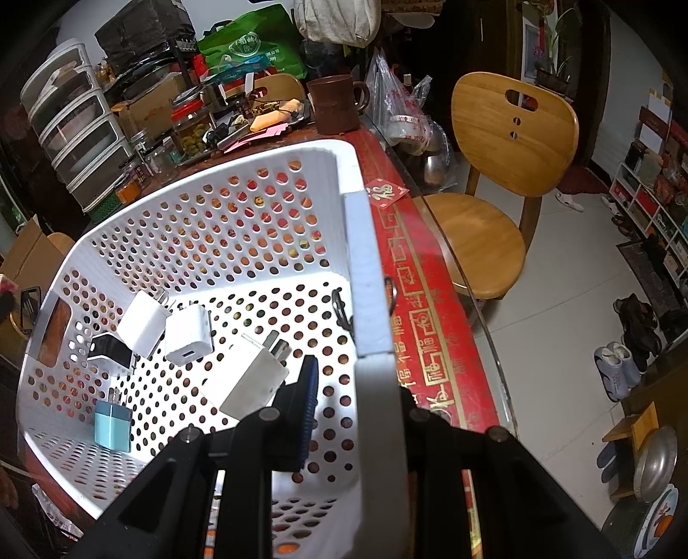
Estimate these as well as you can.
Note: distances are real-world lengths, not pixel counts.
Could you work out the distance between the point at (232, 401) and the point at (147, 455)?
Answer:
5.4 inches
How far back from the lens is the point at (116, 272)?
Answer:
8.8 inches
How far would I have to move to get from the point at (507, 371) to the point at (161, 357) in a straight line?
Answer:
41.6 inches
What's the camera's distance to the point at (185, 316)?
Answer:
8.1 inches
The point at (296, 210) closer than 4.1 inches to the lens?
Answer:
no
